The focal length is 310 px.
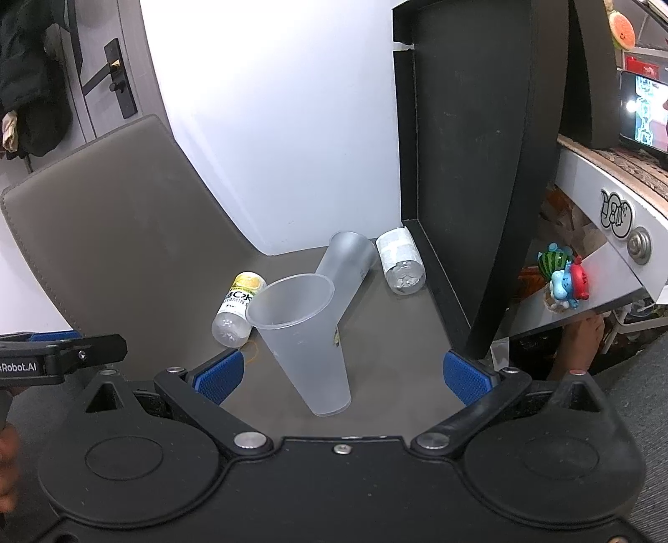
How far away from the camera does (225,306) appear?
18.32 inches

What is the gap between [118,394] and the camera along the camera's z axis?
0.212ft

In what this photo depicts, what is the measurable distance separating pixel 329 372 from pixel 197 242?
0.37 metres

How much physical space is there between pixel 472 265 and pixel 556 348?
0.32 meters

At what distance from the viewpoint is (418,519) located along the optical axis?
0.04m

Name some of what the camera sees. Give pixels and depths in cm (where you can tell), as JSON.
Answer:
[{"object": "white-labelled bottle", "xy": [400, 263], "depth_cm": 45.2}, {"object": "clear plastic cup", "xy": [304, 334]}, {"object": "black upright panel", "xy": [471, 167], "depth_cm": 33.2}, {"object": "vitamin drink bottle", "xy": [238, 309], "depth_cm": 46.4}]

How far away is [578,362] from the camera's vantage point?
41.7 centimetres

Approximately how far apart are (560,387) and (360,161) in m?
0.56

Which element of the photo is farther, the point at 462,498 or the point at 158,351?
the point at 158,351

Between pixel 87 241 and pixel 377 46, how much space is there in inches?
21.48

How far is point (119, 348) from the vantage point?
16.1cm

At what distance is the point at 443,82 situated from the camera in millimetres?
346

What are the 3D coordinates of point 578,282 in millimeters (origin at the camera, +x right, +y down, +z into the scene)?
(169, 2, 177)

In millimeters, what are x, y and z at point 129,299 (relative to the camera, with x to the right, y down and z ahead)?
(-304, 28, 367)

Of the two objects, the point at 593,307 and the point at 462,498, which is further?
the point at 593,307

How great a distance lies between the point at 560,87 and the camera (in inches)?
5.99

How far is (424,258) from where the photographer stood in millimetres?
521

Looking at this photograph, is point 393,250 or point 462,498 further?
point 393,250
